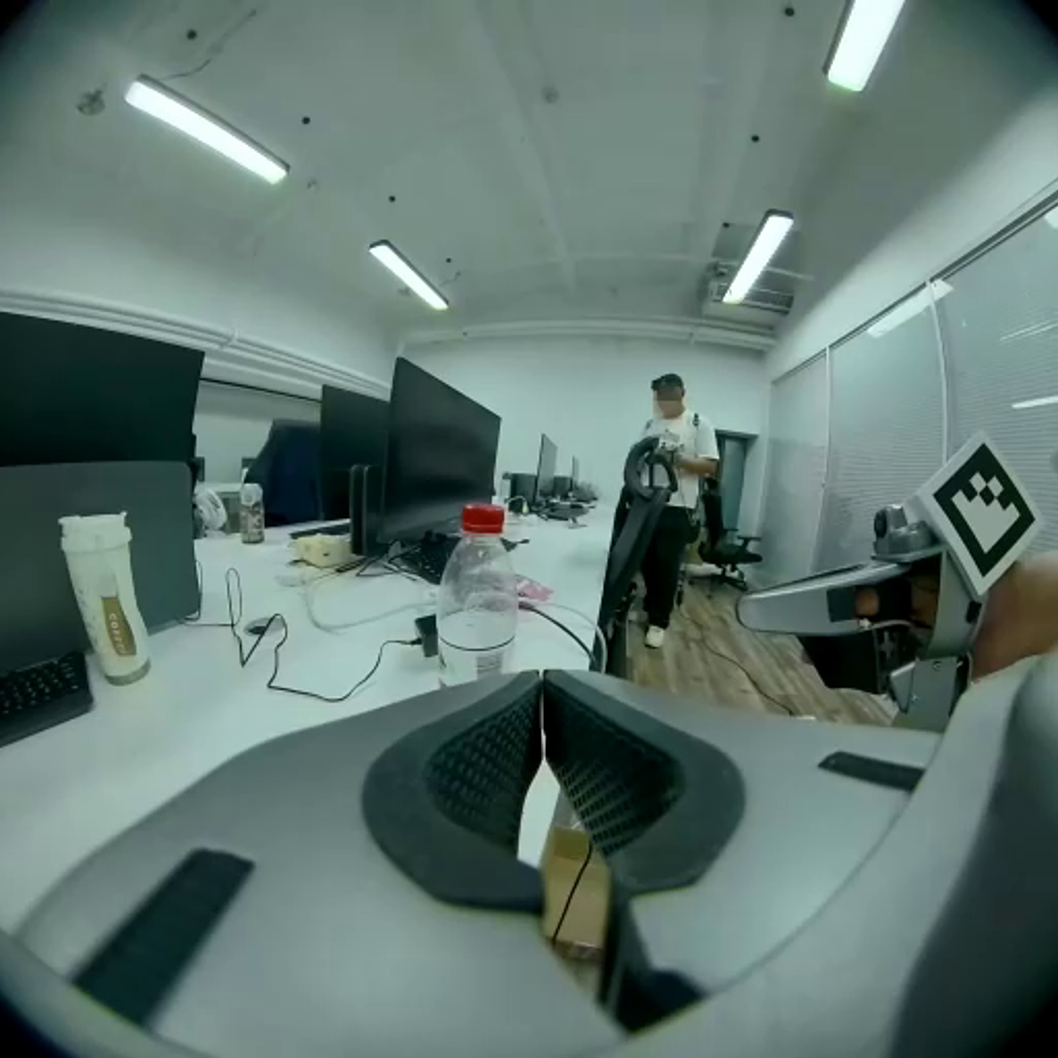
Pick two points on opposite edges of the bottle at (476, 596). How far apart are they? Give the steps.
True span ≈ 6.0 cm
Endpoints: (439, 596), (517, 596)
Apparent span = 517 − 439 = 78 px
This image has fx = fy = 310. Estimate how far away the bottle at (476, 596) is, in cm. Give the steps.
Depth = focal length × true span ÷ apparent span = 310 × 6.0 ÷ 78 = 23.8 cm
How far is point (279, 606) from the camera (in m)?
0.46
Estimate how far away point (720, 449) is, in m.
3.60
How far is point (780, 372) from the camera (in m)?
2.67
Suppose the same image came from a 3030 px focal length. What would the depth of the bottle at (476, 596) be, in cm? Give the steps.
Depth = focal length × true span ÷ apparent span = 3030 × 6.0 ÷ 78 = 233.1 cm
